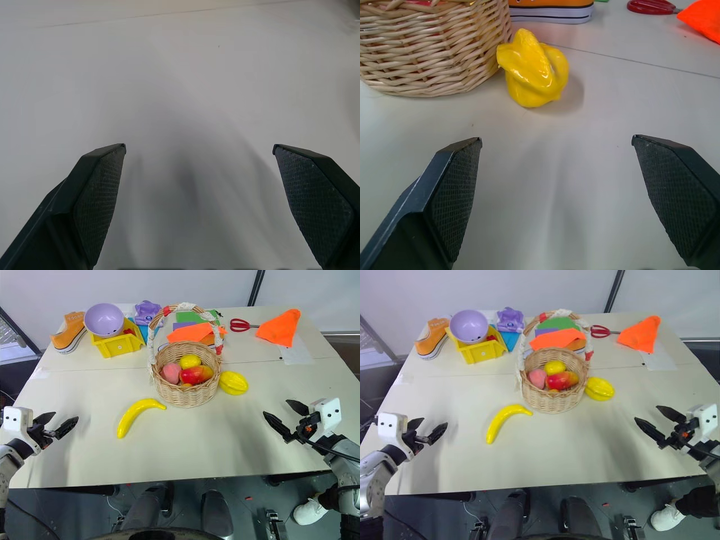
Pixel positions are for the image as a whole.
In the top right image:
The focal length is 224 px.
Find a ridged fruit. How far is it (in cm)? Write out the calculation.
Pixel: (531, 67)
Opposite edges: (519, 29), (548, 102)
Span in the image = sqrt((548 - 519)^2 + (102 - 29)^2) = 79 px
True span: about 7.9 cm
Depth = focal length * true span / span in the image = 224 * 7.9 / 79 = 22.4 cm
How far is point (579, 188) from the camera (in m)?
0.171
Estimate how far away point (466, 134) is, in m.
0.209
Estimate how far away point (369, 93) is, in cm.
25.1
